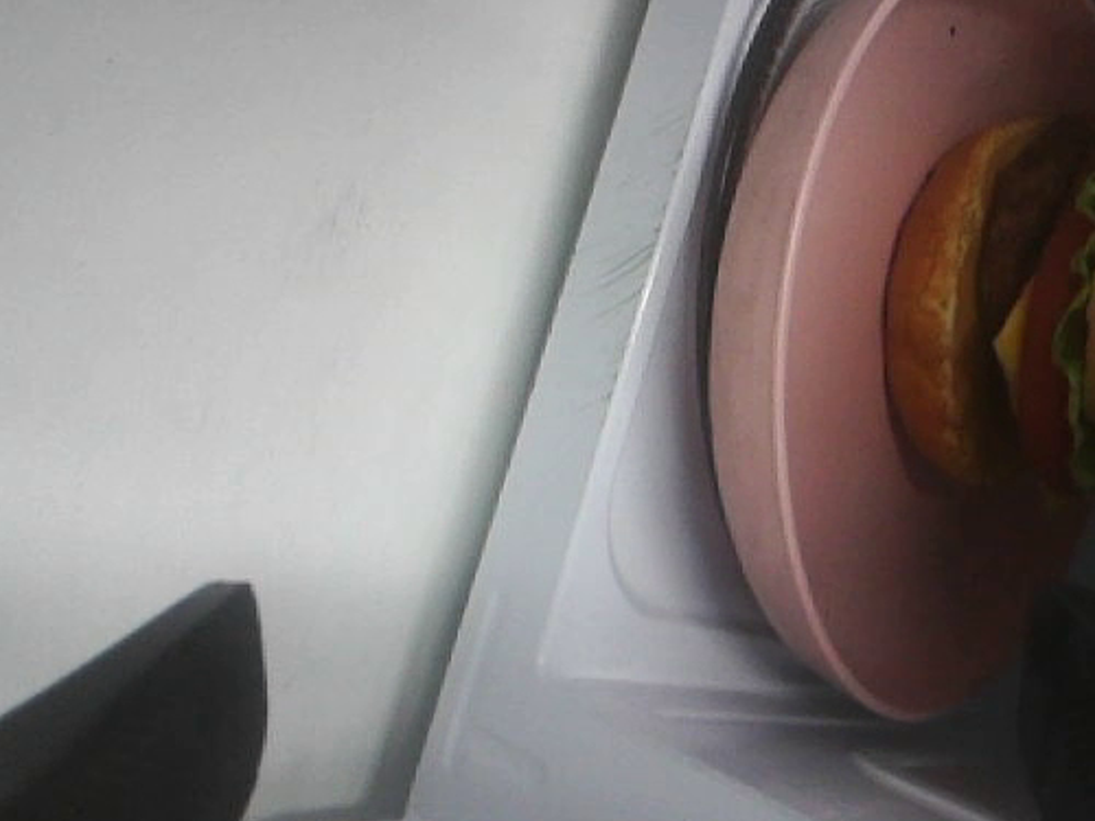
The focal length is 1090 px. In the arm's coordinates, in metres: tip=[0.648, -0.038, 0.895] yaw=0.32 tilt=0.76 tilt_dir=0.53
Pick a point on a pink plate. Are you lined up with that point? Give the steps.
Pink plate: at (894, 579)
Where the gripper would land if it went straight down: (154, 415)
Error right in the picture ≈ 0.182 m
Error up in the picture ≈ -0.070 m
Picture right, in the arm's axes = (cos(yaw), sin(yaw)) = (cos(0.32), sin(0.32)) = (0.949, 0.315)
Picture up, in the arm's axes = (-sin(yaw), cos(yaw)) = (-0.315, 0.949)
Move = error right × picture right + error up × picture up = 0.182 × (0.949, 0.315) + (-0.070) × (-0.315, 0.949) = (0.195, -0.009) m
Goal = tip + move = (0.648, -0.038) + (0.195, -0.009) = (0.843, -0.047) m
Length of the move = √(0.195² + (-0.009)²) = 0.195 m
Lined up (within 0.02 m)? 0.195 ≥ 0.02, so no
